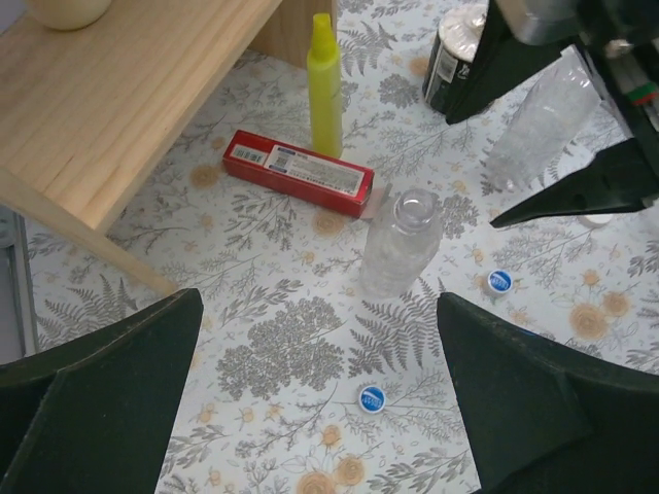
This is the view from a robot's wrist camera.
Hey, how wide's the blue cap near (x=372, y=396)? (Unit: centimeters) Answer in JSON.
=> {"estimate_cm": 2.8}
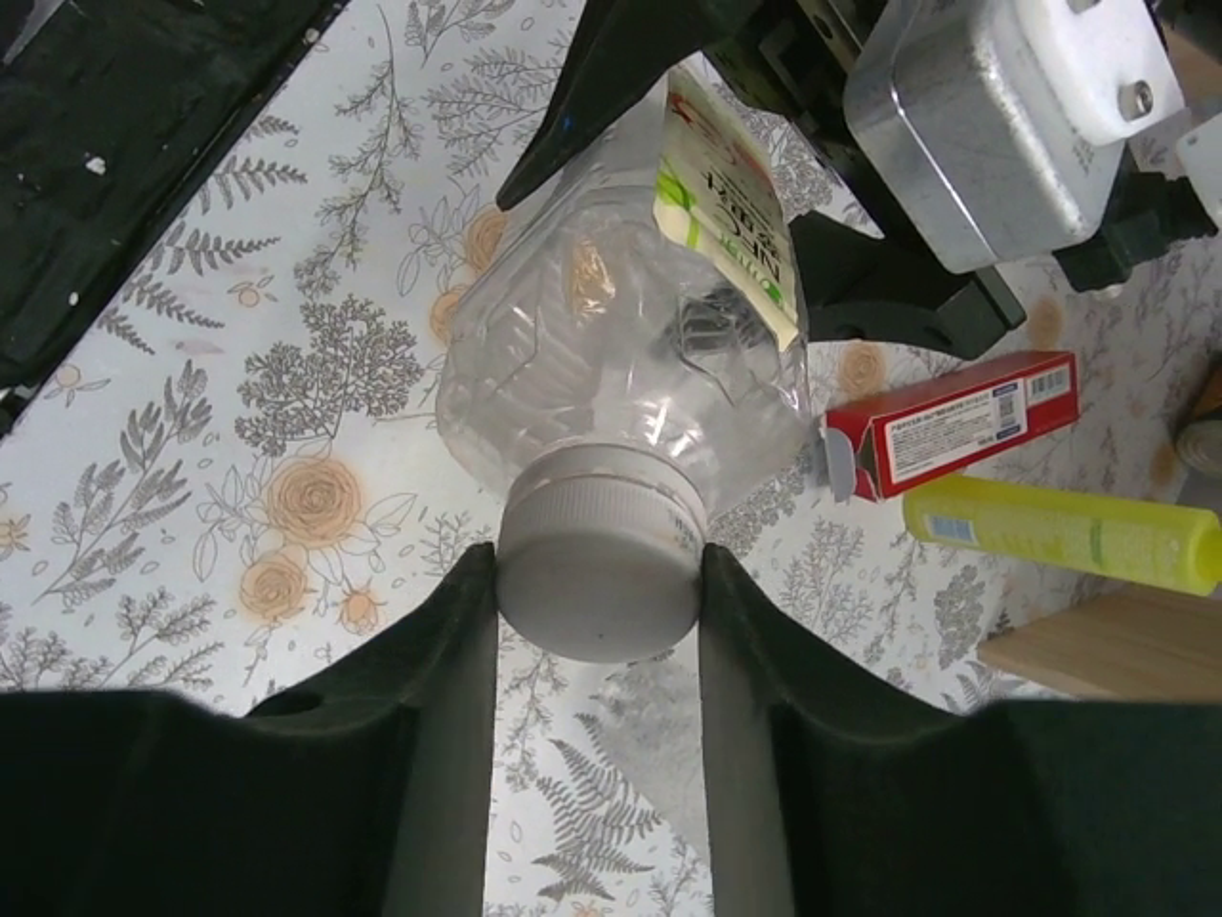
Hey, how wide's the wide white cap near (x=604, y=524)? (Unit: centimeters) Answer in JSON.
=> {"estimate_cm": 3.7}
